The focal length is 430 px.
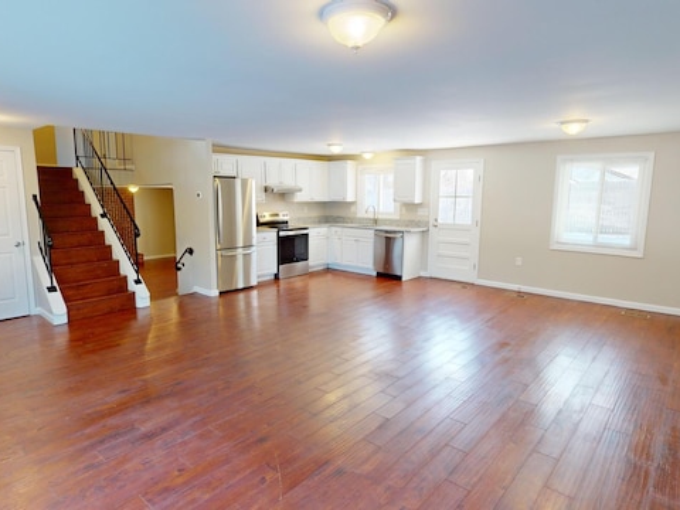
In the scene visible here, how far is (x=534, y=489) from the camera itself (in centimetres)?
230

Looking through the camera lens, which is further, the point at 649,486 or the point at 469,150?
the point at 469,150

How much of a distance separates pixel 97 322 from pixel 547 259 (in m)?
6.19

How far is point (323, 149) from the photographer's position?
714cm

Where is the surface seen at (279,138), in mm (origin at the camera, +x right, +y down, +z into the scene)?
(-830, -1595, 5779)

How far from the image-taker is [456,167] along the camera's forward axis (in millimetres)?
7242

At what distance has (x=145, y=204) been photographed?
914 cm

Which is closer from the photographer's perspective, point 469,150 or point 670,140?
point 670,140

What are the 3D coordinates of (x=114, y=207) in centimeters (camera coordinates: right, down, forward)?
(-423, -89, 776)

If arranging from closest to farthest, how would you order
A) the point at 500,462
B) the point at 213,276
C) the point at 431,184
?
the point at 500,462 < the point at 213,276 < the point at 431,184

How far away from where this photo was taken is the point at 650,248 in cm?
564

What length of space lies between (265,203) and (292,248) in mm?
1016

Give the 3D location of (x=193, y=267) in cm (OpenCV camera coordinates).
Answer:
(-230, 19, 655)

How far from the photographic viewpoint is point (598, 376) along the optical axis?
146 inches

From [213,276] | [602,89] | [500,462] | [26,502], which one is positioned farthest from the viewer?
[213,276]

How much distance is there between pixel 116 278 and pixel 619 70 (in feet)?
18.7

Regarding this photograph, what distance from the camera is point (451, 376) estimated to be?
363cm

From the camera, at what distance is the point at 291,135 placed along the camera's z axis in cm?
551

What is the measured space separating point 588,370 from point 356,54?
330cm

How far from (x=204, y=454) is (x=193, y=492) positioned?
1.07 ft

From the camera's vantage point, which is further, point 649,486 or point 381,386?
point 381,386

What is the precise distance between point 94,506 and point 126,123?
385 cm

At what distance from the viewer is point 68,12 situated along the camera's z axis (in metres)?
1.75
